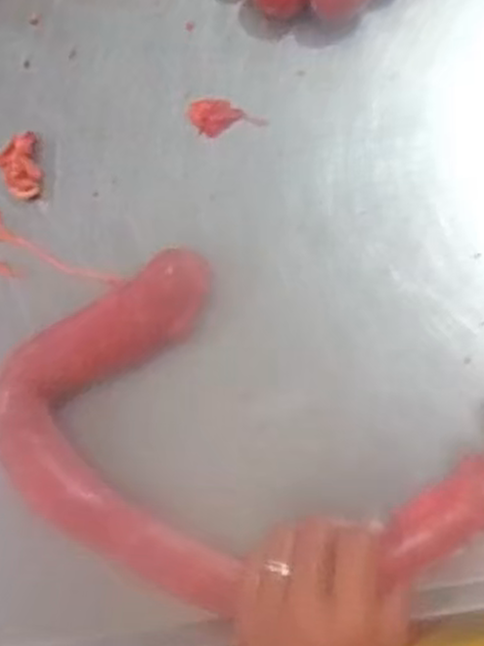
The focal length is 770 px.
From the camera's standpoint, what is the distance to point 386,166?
445 mm

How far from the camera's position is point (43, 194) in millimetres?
478

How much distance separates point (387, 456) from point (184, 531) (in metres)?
0.123

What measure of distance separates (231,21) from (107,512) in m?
0.296

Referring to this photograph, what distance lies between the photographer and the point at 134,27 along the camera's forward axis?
481 millimetres

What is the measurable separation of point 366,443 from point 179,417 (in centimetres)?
10.8

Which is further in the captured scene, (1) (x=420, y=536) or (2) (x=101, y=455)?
(2) (x=101, y=455)

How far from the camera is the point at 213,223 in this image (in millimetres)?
459

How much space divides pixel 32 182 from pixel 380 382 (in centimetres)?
23.9

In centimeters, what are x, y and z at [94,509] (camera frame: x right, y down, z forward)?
(-8.4, 10.7, 43.8)

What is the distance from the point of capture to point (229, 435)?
1.448 feet

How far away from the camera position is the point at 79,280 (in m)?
0.469

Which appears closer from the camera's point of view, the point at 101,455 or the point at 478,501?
the point at 478,501

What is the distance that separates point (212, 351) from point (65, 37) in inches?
8.42

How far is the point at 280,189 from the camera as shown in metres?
0.453

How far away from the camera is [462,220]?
43.5 cm

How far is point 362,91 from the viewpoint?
452 mm

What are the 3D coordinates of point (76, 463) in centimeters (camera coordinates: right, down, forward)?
(-9.4, 8.1, 44.2)

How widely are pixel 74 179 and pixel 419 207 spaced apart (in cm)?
20.6

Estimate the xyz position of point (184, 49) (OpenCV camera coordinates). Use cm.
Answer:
(-3.3, -16.2, 47.3)

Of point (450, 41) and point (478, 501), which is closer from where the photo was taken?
point (478, 501)
